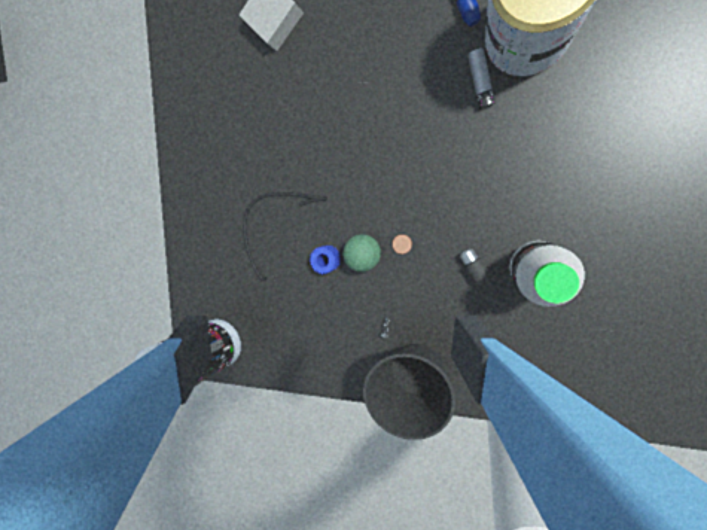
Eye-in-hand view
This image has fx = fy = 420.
- depth of the plug seen at <466, 3>
Reply in plain English.
- The depth is 0.376 m.
- Give me the in-plane correction for aiming the gripper at the cup. Reply in plain English.
- The offset is 0.089 m right and 0.201 m down.
- How distant is the bottle seen at <546, 273> from the gripper fingertips? Reply in plain English.
- About 0.231 m from the bottle seen at <546, 273>.
- Give the sideways, vertical and forward/back distances from the fingertips to the battery. Reply in plain English.
- 0.139 m right, 0.124 m up and 0.289 m forward to reach the battery.
